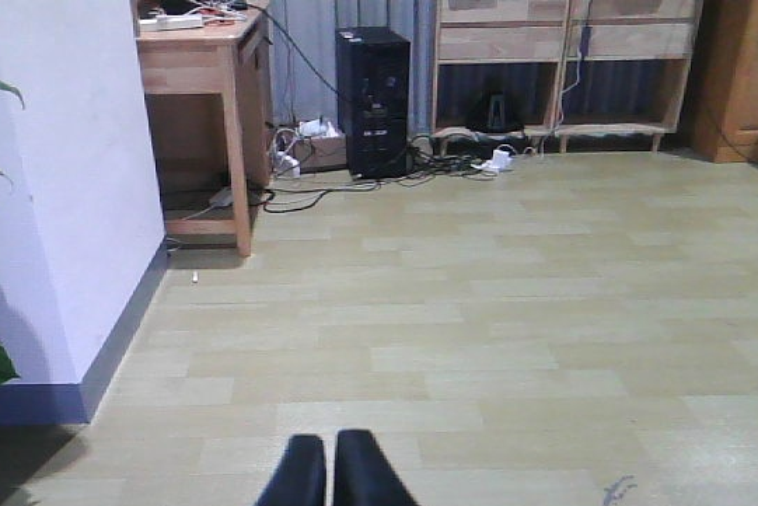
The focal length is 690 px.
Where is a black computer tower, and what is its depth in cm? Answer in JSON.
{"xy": [371, 55], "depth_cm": 274.9}
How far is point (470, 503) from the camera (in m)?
1.354
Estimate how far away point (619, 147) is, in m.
3.455
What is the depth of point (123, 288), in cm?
187.9
